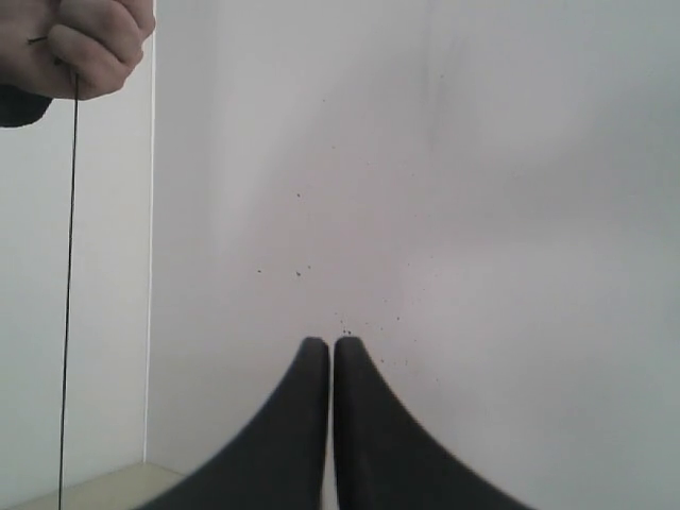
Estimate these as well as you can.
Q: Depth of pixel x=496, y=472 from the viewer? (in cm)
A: The camera is 70.5 centimetres from pixel x=496, y=472.
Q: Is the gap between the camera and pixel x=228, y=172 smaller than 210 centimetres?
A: Yes
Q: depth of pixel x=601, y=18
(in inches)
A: Roughly 25.6 inches from the viewpoint.
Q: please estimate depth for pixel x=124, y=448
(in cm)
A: 105.7 centimetres, roughly.
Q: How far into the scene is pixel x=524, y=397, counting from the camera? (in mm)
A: Estimated at 690 millimetres.
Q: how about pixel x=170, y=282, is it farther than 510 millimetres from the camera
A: Yes
